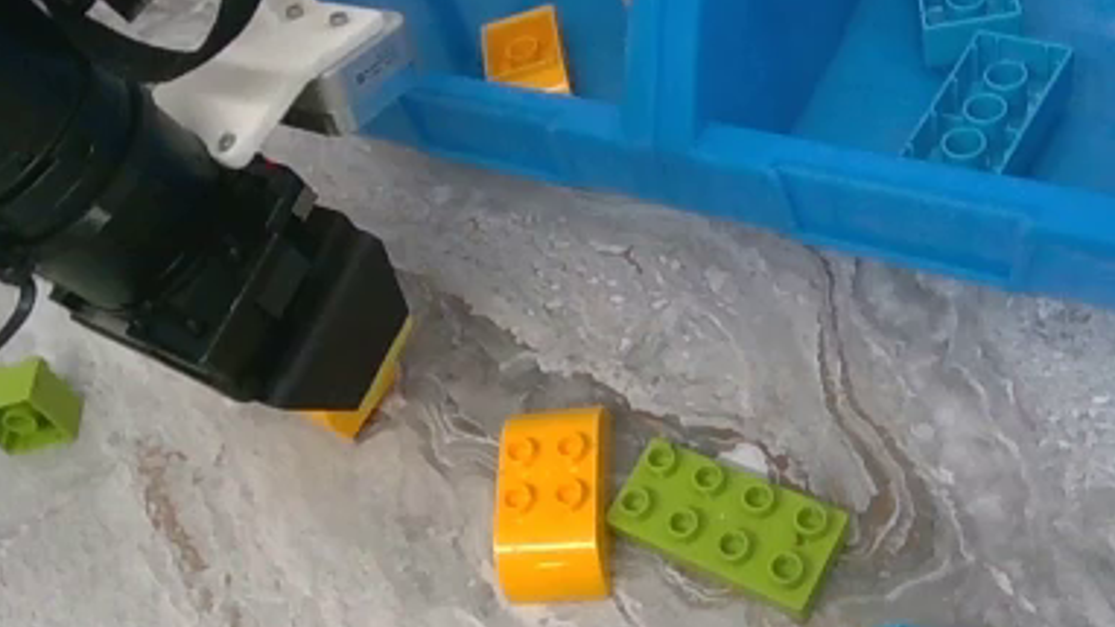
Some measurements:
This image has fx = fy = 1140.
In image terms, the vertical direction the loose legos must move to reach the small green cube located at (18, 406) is up.
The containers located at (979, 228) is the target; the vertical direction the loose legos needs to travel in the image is up.
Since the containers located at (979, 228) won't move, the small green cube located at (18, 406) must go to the right in the image to meet it.
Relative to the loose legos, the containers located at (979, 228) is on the right in the image.
